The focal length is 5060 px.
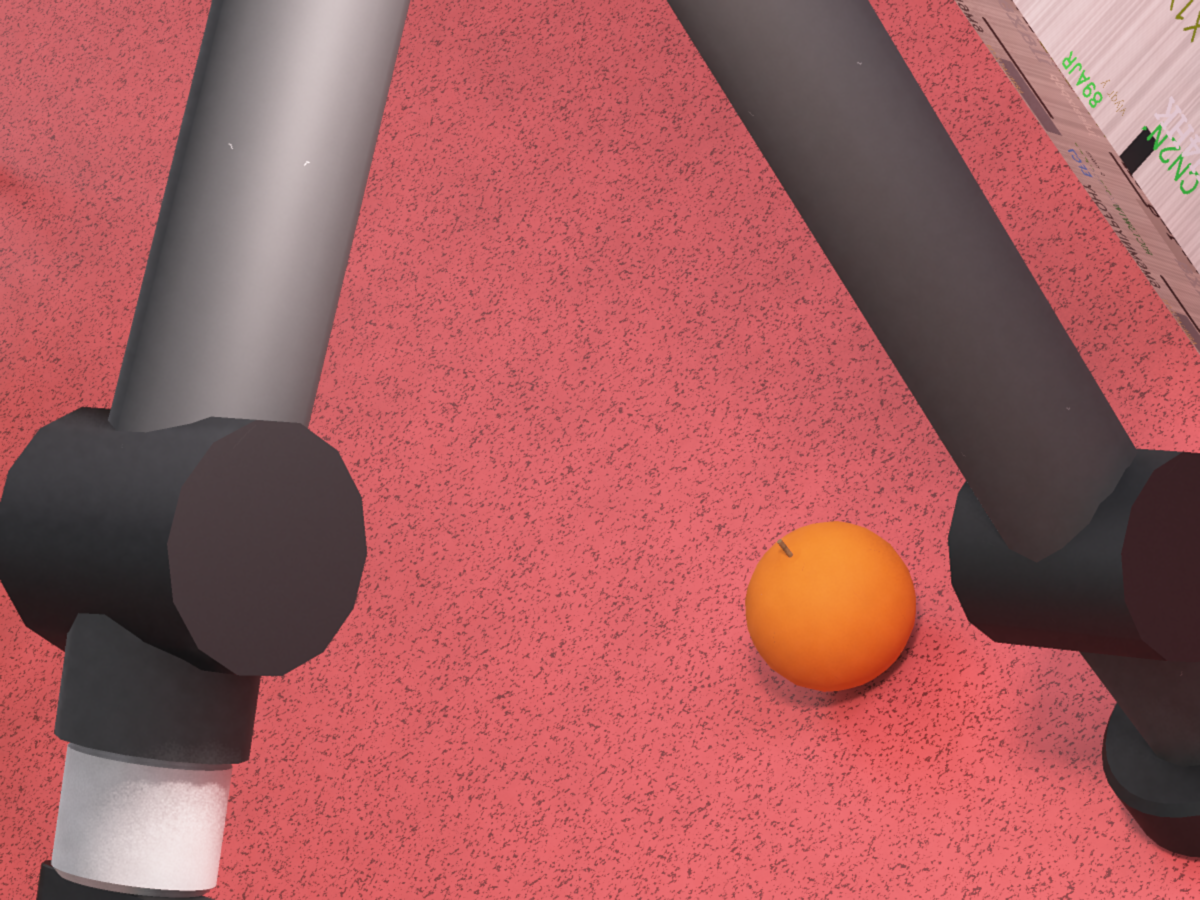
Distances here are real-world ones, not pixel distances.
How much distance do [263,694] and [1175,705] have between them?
2.088 feet

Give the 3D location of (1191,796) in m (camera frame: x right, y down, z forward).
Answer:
(0.241, 0.141, 2.066)

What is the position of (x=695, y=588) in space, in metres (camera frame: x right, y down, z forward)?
(0.045, 0.066, 2.408)

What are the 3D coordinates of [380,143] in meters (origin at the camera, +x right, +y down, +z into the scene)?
(-0.124, -0.173, 2.854)

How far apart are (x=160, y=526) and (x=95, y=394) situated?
1222 mm

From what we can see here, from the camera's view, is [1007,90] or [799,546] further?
[1007,90]

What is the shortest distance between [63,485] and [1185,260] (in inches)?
27.51

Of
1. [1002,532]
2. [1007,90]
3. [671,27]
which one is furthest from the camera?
[671,27]

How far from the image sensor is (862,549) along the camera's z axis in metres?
2.256

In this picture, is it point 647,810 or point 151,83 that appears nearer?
point 647,810

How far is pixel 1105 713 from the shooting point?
2185 mm

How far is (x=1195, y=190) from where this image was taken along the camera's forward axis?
7.201ft

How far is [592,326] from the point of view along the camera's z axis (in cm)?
260.9

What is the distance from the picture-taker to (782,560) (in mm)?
2263

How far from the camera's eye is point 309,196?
1681 mm

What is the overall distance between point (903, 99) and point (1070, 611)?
9.26 inches

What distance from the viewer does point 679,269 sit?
2601 mm

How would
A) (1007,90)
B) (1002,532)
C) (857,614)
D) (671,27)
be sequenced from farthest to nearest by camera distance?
1. (671,27)
2. (1007,90)
3. (857,614)
4. (1002,532)

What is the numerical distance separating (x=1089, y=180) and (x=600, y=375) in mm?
426

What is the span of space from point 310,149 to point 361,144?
0.077ft

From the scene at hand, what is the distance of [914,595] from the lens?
227.3 cm

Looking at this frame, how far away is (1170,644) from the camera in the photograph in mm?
2002

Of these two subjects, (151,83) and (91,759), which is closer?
(91,759)
